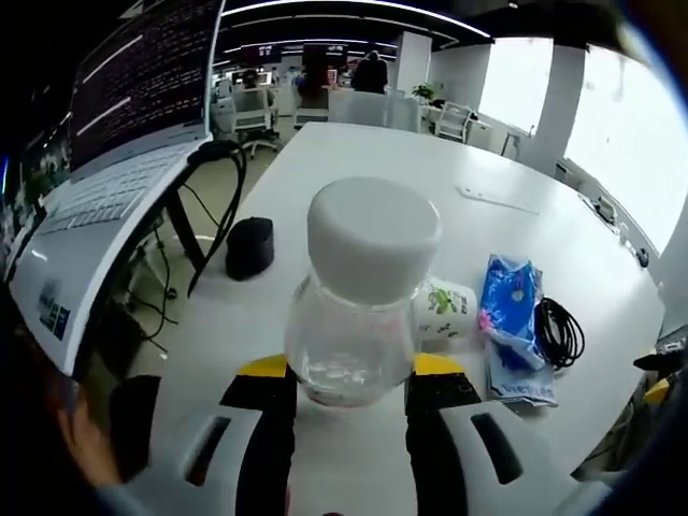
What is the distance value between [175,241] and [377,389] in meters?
1.740

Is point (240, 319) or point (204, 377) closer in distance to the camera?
point (204, 377)

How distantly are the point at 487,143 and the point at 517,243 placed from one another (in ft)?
11.489

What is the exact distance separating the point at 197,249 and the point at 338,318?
438 millimetres

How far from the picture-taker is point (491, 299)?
0.225 m

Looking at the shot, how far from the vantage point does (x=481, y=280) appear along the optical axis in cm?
27.5

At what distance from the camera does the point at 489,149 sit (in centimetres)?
291.4

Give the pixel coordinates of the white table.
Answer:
(356, 172)

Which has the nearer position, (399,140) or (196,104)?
(196,104)

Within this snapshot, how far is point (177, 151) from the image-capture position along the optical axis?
153 mm

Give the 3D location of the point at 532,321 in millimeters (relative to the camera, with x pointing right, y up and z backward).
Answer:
(196, -71, -179)

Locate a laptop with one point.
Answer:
(97, 203)

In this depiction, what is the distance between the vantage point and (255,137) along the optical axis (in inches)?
98.43

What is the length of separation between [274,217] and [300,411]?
0.885 ft

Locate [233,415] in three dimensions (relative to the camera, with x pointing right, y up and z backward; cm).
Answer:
(-3.8, -5.1, -5.2)

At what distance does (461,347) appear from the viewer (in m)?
0.203

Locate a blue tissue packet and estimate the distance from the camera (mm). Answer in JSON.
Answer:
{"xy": [511, 324], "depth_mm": 192}

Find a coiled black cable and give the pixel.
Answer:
(560,333)

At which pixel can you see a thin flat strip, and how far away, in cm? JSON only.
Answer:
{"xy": [498, 199], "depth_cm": 48.4}

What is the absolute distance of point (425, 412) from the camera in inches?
2.34

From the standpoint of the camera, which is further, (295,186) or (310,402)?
(295,186)

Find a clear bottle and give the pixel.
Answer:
(354, 333)

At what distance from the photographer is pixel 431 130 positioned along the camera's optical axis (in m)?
2.934
